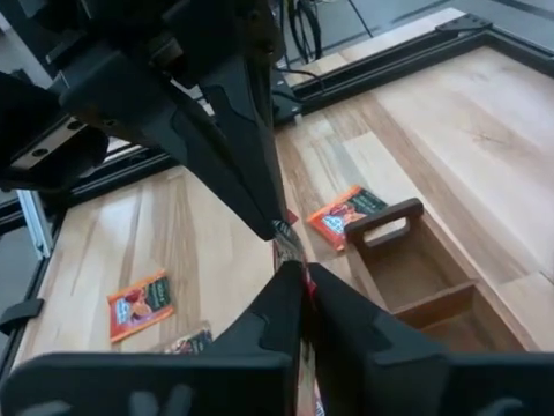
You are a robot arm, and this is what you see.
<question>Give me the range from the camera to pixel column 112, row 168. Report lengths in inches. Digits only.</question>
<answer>25.2</answer>
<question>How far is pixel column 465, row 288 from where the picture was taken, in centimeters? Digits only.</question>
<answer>27.3</answer>
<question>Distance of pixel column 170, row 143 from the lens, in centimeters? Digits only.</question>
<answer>12.7</answer>
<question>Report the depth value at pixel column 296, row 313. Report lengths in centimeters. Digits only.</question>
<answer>7.3</answer>
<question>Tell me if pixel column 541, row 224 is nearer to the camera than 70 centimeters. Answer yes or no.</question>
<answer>Yes</answer>
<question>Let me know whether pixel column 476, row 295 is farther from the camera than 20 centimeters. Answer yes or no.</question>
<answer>Yes</answer>
